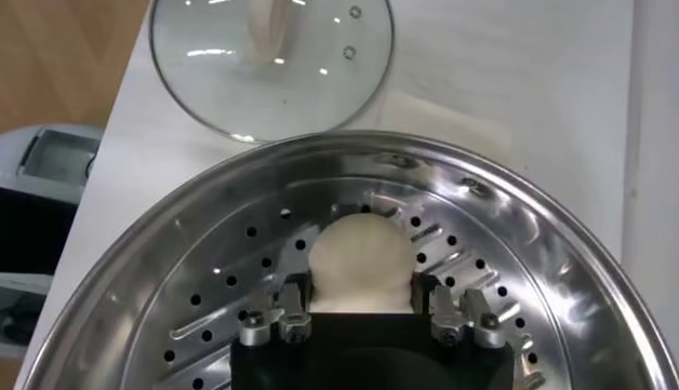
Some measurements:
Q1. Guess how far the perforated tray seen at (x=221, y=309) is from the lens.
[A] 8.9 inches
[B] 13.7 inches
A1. A

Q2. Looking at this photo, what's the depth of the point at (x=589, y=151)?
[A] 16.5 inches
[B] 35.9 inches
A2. A

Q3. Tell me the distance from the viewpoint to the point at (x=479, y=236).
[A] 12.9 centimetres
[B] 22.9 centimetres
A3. B

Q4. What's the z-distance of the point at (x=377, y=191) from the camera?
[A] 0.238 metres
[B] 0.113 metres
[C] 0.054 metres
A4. A

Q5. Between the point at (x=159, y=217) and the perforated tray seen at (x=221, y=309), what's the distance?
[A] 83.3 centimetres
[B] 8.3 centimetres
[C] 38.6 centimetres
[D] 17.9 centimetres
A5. B

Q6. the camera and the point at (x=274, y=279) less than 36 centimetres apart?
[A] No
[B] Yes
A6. B

